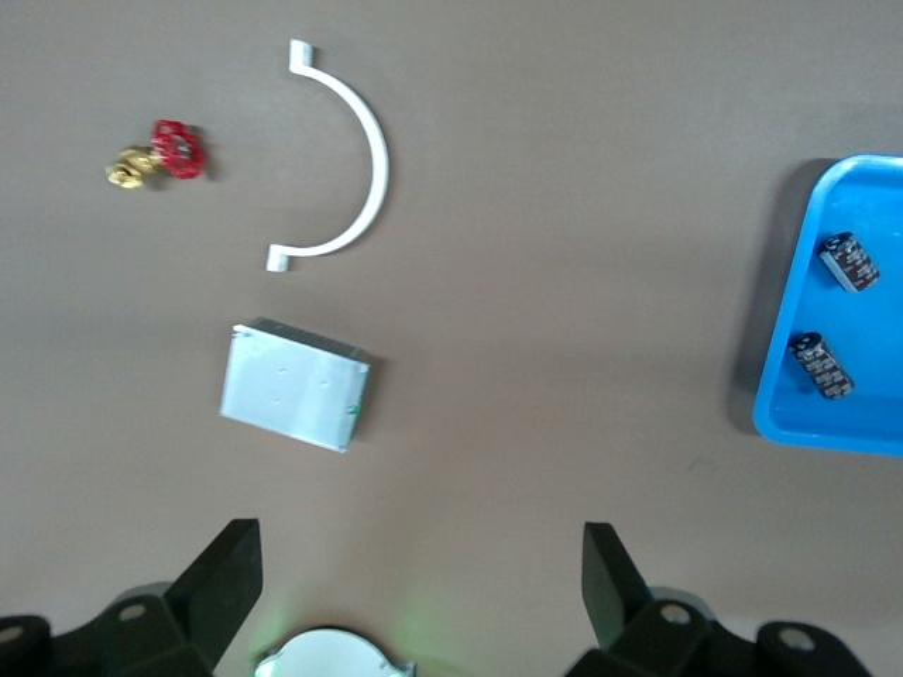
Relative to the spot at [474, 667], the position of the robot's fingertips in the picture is higher.
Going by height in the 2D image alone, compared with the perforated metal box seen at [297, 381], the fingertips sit lower.
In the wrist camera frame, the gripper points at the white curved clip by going up.
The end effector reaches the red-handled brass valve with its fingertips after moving 9.0 in to the left, 7.8 in up and 12.3 in forward.
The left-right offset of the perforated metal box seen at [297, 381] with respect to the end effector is 5.6 in to the left.
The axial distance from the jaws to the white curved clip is 12.3 in.
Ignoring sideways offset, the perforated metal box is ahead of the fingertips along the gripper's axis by 14.2 in.
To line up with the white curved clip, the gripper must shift left.
